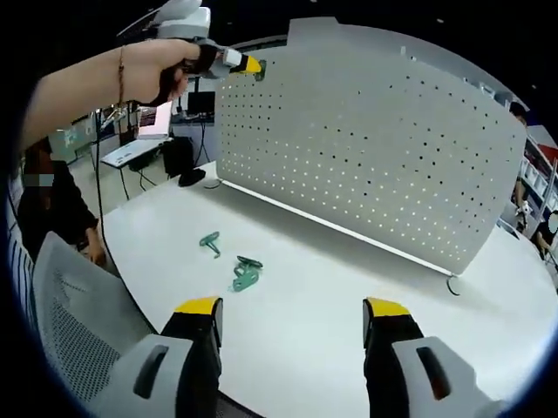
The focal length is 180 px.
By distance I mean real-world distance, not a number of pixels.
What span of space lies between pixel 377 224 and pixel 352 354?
24.9 cm

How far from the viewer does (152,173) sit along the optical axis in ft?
7.63

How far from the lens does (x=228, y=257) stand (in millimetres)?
303

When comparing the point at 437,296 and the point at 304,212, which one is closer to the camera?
the point at 437,296

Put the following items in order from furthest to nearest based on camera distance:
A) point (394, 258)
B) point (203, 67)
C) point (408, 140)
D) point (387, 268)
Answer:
point (394, 258)
point (387, 268)
point (408, 140)
point (203, 67)

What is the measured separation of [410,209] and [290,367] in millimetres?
319

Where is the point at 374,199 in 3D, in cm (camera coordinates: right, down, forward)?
(15.9, -2.7, 32.3)

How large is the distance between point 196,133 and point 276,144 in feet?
7.67

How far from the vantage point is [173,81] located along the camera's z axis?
0.479 ft

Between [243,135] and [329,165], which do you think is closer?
[329,165]

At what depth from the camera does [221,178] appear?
21.03 inches

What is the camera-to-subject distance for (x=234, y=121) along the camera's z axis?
40.4 cm

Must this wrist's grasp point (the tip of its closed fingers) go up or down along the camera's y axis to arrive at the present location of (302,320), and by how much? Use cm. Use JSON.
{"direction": "down", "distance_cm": 9.0}

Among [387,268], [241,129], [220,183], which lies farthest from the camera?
[220,183]

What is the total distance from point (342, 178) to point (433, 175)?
6.93 inches

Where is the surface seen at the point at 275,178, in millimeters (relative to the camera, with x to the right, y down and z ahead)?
(-33, -82, 423)

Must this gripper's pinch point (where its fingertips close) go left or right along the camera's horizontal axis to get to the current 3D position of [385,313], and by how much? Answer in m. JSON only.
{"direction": "right", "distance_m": 0.039}

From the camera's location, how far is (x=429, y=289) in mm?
261

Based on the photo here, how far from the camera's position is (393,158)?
26.9 centimetres

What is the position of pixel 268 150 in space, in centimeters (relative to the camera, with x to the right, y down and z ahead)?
(-4.9, -14.4, 39.6)

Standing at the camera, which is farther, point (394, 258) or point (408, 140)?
point (394, 258)

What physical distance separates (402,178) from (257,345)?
0.34 metres

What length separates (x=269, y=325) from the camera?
0.21 metres

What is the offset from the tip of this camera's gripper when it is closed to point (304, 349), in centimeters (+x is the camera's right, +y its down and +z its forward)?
(0.7, 11.5, 5.7)

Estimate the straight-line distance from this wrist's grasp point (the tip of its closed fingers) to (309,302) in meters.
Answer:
0.14

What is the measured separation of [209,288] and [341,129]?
0.34m

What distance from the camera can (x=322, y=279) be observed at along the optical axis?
28.3cm
